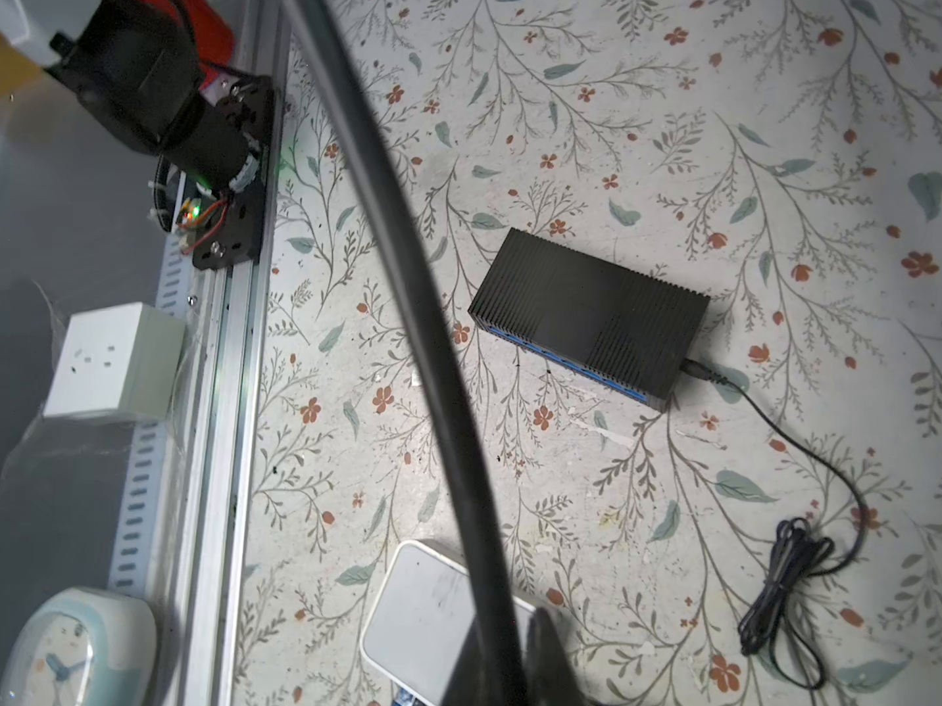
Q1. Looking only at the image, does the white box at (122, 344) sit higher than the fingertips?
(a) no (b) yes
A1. b

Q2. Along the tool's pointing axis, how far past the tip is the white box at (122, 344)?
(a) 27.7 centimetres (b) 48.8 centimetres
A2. a

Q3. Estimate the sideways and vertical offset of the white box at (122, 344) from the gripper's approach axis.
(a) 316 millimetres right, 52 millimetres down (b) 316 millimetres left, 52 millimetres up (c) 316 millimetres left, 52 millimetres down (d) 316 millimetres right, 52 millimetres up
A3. c

